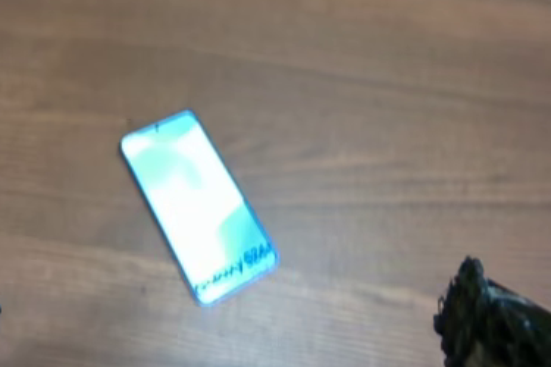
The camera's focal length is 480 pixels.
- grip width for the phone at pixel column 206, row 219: 7.4 cm
